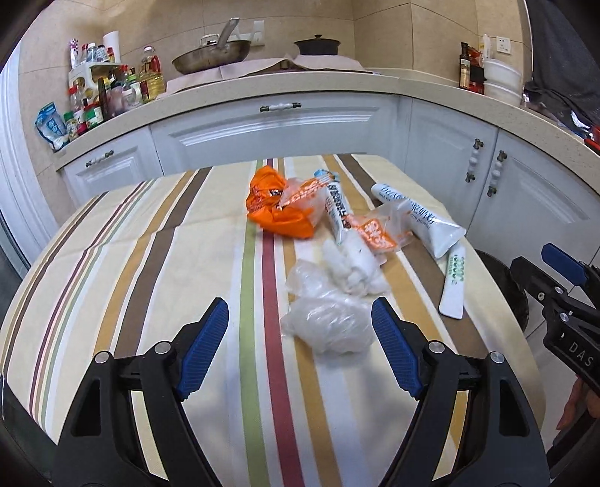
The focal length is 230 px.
> Locate a white tube and estimate the distance from the camera (inches).
x=416, y=221, 9.0 in
> Work out which of pixel x=141, y=324 and pixel x=199, y=418 is closer to the camera.
pixel x=199, y=418
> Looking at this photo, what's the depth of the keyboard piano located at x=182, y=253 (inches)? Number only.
no keyboard piano in this image
> Check whether the camera can see a narrow packet. True or false?
true
> Locate a slim sachet and estimate the distance from the camera (inches).
x=455, y=287, 6.7 in
> How much distance separates the camera from the striped cloth located at x=158, y=240 (inches)? Number only.
10.2
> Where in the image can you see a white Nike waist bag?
no white Nike waist bag visible
